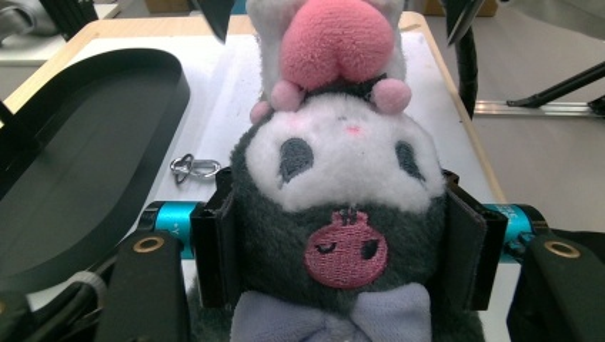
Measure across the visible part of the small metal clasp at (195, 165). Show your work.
Physical size ~ 4.0 cm
Edge pixels: (172, 170), (215, 162)
Size in pixels = sqrt((215 - 172)**2 + (170 - 162)**2) = 44 px
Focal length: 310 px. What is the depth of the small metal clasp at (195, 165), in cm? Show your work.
Depth = focal length * physical size / size in pixels = 310 * 4.0 / 44 = 28.2 cm
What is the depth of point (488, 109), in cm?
126.5
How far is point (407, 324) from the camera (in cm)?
6.0
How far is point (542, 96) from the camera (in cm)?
122.8
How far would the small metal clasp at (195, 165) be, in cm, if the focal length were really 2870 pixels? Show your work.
Depth = focal length * physical size / size in pixels = 2870 * 4.0 / 44 = 260.9 cm
